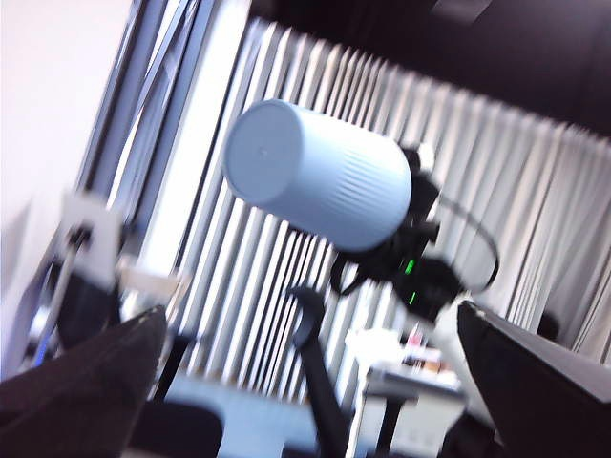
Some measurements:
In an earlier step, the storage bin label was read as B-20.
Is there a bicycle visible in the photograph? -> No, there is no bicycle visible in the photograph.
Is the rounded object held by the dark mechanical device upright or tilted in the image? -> The object appears tilted in the image.
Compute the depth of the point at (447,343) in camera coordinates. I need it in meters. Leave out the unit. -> 0.48
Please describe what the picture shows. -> The picture shows a light blue, cup-like object held by a dark mechanical device in a tilted, blurry indoor view, with pale vertical folds or slats behind it and dark gripper parts at the lower edges.
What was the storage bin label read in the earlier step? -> The label was B-20.
